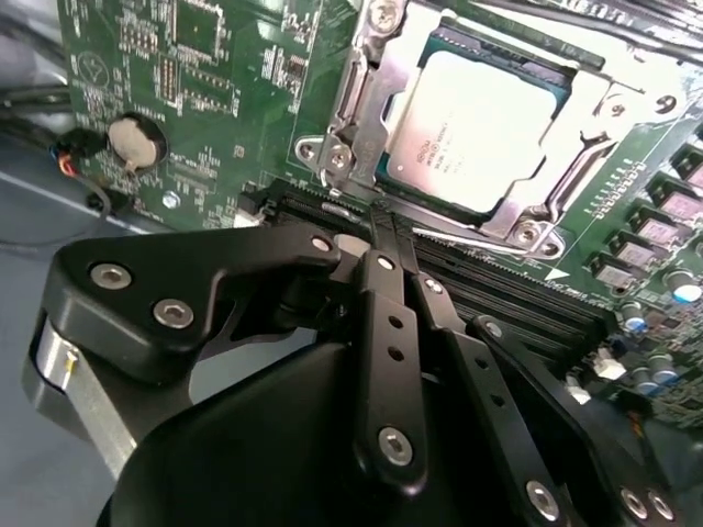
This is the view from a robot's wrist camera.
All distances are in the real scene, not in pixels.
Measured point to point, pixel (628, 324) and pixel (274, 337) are 13.1 cm apart.
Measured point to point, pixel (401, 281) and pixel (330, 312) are 2.0 cm apart.
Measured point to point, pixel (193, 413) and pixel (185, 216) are 14.5 cm apart.
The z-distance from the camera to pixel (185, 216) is 19.2 cm.
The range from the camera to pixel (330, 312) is 11.1 cm.
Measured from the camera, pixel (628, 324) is 15.9 cm away.
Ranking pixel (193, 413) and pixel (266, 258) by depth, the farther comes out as pixel (266, 258).
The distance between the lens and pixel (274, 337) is 11.2 cm.
